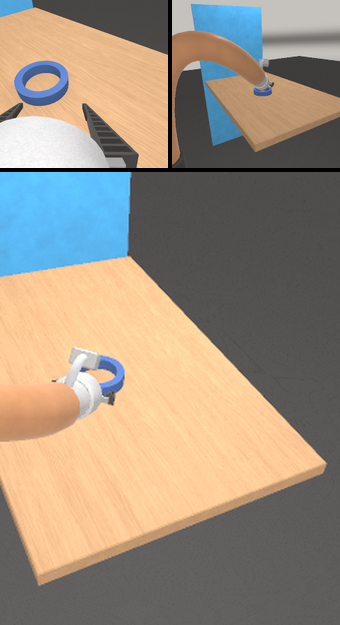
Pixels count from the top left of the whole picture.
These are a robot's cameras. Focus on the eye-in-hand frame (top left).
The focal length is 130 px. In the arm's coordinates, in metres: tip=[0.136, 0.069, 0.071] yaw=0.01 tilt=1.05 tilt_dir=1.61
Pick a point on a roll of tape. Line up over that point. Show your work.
Roll of tape: pixel (43, 95)
Going straight down, the gripper lands at: (58, 135)
Error right in the picture ≈ -0.025 m
Error up in the picture ≈ 0.059 m
Picture right, in the arm's axes = (cos(yaw), sin(yaw)) = (cos(0.01), sin(0.01)) = (1.000, 0.010)
Picture up, in the arm's axes = (-sin(yaw), cos(yaw)) = (-0.010, 1.000)
Move = error right × picture right + error up × picture up = -0.025 × (1.000, 0.010) + 0.059 × (-0.010, 1.000) = (-0.026, 0.059) m
Target = tip + move = (0.136, 0.069) + (-0.026, 0.059) = (0.110, 0.128) m
Distance to move = √((-0.026)² + 0.059²) = 0.064 m
Lined up already (within 0.02 m)? 0.064 ≥ 0.02, so no
